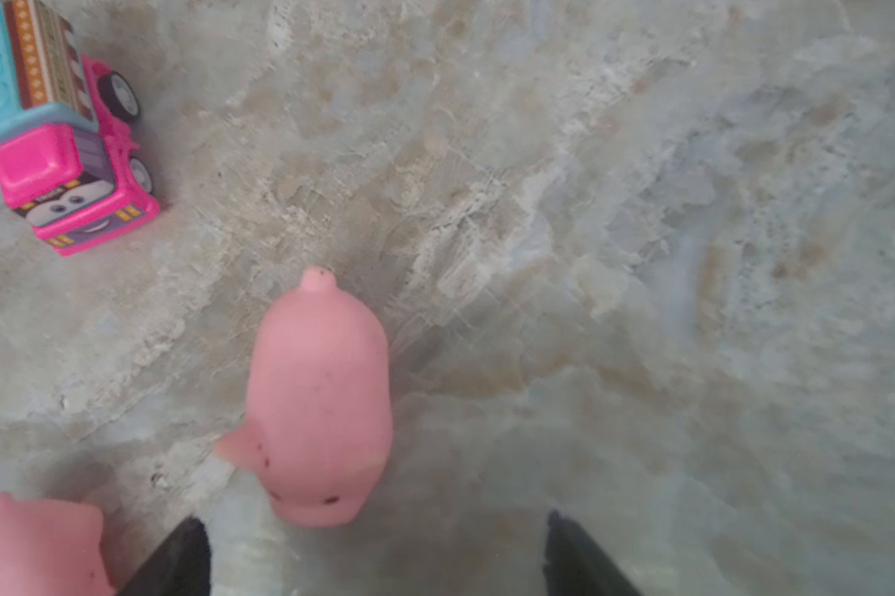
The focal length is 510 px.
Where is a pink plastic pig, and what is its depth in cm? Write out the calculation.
Position in the image: (312, 439)
Edge pixels: (250, 374), (392, 426)
Size in the image = sqrt((392 - 250)^2 + (426 - 374)^2) = 151 px
Actual size: about 3.0 cm
Depth = focal length * actual size / size in the image = 510 * 3.0 / 151 = 10.1 cm
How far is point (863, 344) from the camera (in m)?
0.109
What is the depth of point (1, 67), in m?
0.115
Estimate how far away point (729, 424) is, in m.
0.110
